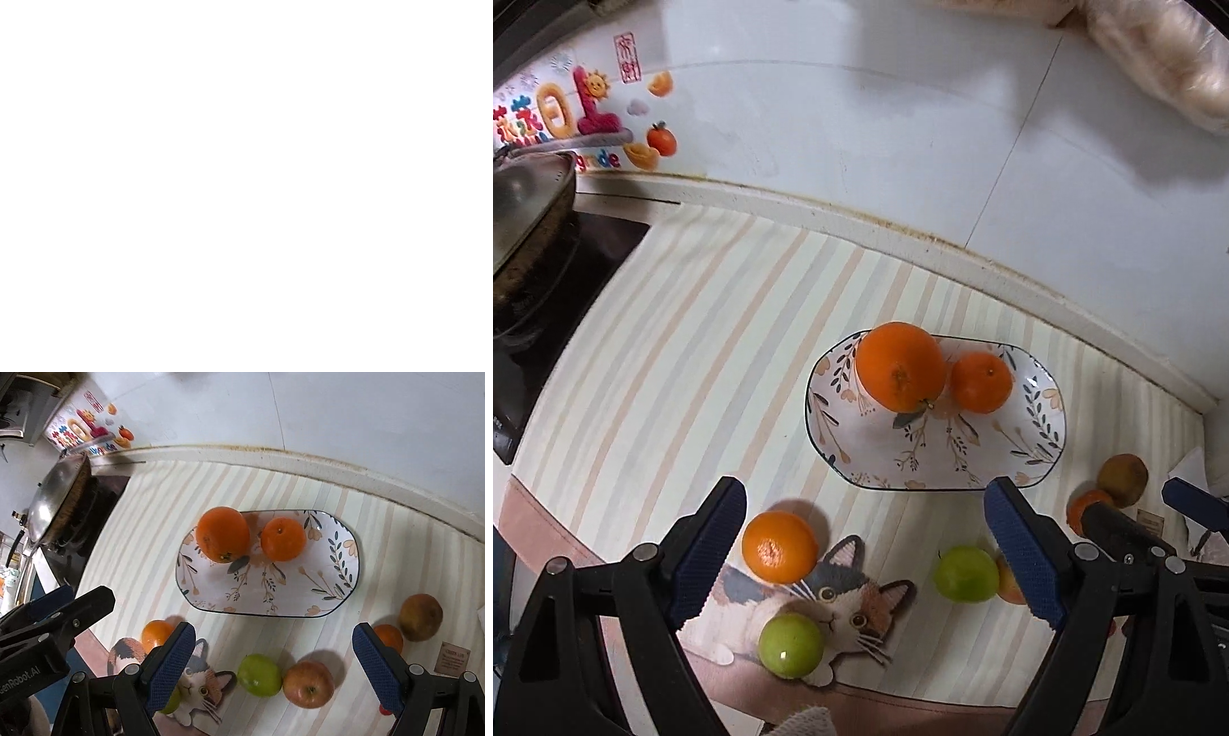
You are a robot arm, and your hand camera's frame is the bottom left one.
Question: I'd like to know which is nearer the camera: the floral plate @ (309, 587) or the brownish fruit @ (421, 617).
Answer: It looks like the brownish fruit is nearer.

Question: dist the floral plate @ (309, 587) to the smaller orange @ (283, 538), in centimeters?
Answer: I get 8 cm.

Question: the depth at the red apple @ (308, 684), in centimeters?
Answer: Around 21 cm.

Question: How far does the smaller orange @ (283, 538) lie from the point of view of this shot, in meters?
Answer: 0.27 m.

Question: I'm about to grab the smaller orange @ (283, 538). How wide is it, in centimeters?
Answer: I'd put it at 6 cm.

